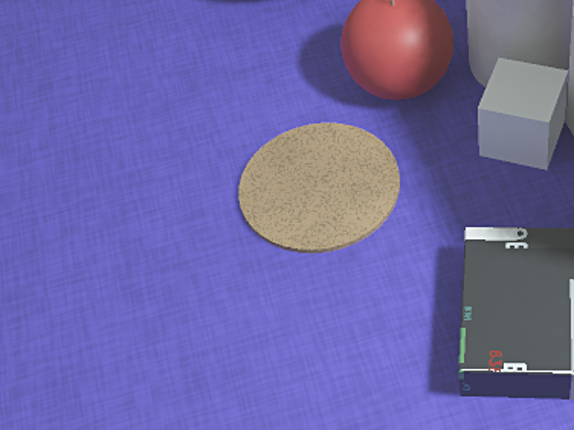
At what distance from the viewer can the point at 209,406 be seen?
0.591 meters

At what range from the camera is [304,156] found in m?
0.683

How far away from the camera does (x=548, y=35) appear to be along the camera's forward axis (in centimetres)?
64.7

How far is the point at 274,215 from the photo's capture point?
659 millimetres

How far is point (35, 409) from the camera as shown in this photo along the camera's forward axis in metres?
0.609

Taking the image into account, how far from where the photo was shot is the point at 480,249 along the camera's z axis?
0.590m

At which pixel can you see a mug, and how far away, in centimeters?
(519, 6), 62.9 centimeters

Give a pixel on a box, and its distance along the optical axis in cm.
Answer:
(538, 314), 55.9 cm
